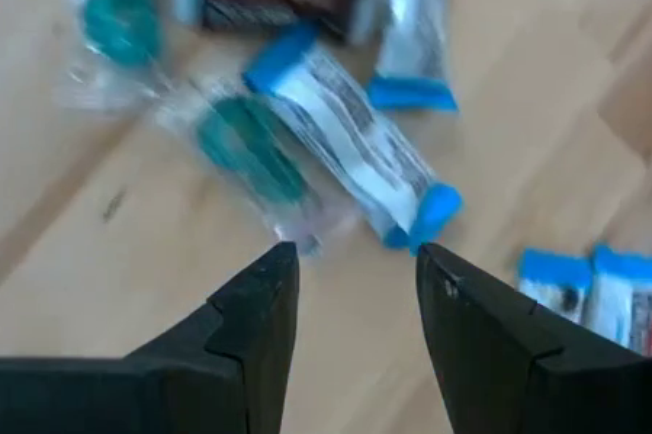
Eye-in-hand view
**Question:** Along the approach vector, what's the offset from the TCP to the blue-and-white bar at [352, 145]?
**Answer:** 0.062 metres

